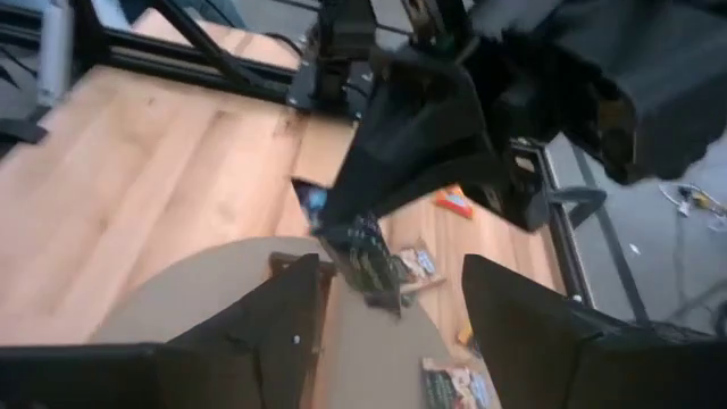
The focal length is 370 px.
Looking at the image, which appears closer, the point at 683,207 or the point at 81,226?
the point at 81,226

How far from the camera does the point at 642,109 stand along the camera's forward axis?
0.370 feet

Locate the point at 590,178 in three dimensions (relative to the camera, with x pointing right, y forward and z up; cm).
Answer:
(126.7, 201.4, 15.3)

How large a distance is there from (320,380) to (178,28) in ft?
1.607

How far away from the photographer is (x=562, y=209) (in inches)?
21.76

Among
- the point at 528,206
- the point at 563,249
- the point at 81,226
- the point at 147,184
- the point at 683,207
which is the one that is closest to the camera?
the point at 528,206

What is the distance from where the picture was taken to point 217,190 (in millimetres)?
470

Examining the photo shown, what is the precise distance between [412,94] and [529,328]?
0.369 feet

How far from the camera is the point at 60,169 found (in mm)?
442

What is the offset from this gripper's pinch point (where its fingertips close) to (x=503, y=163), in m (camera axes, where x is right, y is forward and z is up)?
(0.053, 0.052, 0.038)

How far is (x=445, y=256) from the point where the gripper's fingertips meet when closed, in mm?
387

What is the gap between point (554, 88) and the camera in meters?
0.147

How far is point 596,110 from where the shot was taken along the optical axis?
0.135m

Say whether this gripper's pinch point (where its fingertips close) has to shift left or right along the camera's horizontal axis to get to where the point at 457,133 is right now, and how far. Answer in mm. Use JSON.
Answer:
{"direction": "right", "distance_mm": 29}

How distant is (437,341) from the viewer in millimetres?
408

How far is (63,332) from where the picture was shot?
34.1 centimetres

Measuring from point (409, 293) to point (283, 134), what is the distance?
0.974ft

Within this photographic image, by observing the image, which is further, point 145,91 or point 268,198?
point 145,91

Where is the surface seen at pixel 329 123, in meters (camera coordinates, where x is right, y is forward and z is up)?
(-0.048, 0.586, 0.132)

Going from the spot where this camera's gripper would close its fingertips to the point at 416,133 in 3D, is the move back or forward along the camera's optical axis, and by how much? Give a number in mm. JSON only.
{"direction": "forward", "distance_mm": 37}

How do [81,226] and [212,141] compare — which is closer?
[81,226]

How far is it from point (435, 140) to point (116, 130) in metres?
0.503

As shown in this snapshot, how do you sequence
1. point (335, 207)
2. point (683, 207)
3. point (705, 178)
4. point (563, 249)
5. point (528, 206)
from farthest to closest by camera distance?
point (705, 178)
point (683, 207)
point (563, 249)
point (528, 206)
point (335, 207)

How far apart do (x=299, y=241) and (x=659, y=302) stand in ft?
5.989

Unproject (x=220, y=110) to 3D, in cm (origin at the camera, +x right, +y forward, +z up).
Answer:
(-21.1, 55.6, 14.5)

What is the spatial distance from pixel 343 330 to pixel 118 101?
1.488 ft

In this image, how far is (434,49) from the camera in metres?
0.141
